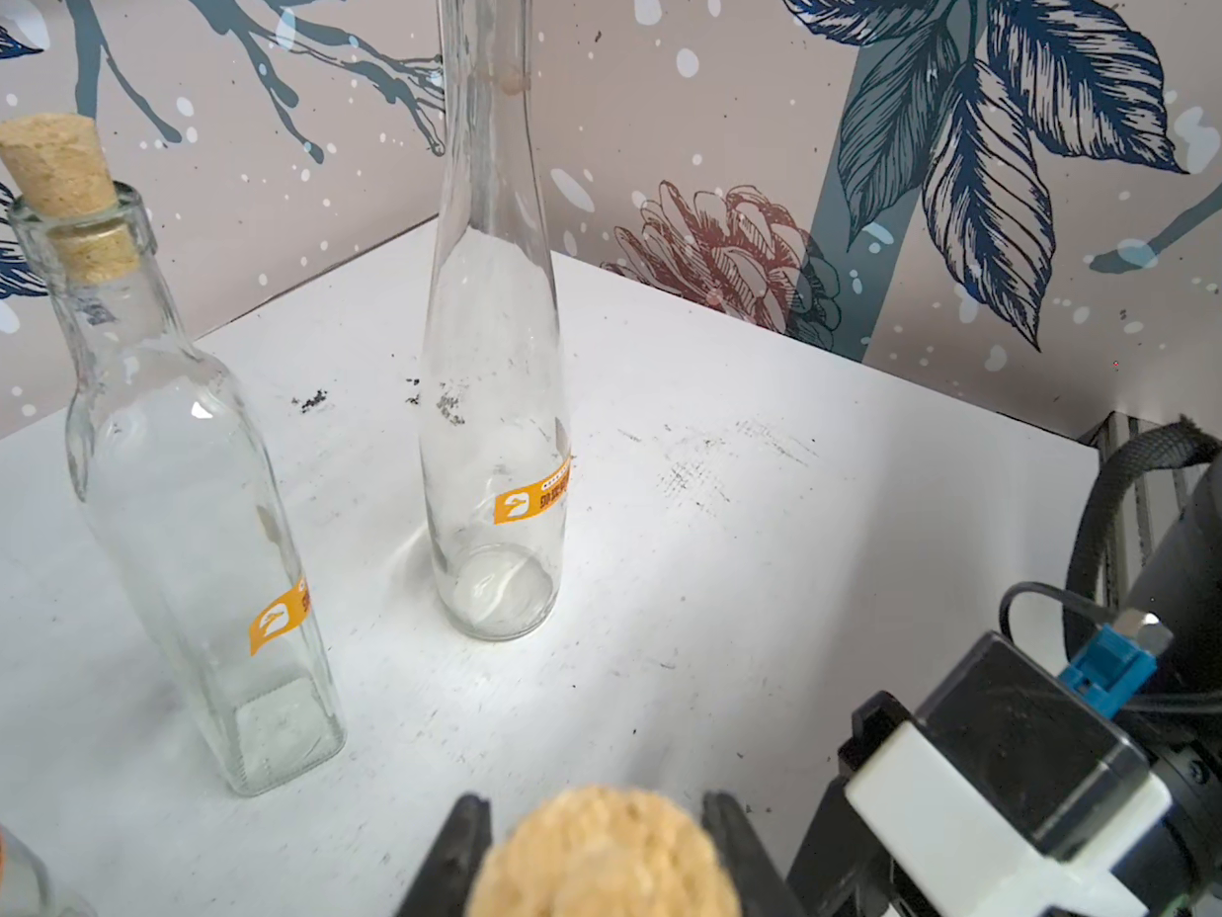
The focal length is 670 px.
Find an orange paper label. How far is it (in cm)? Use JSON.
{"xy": [284, 615], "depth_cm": 25.6}
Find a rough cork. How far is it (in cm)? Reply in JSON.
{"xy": [652, 911], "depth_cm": 6.7}
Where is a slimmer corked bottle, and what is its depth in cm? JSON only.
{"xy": [172, 470], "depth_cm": 20.4}
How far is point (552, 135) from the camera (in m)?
0.755
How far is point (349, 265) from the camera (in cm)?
69.3
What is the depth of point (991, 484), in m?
0.523
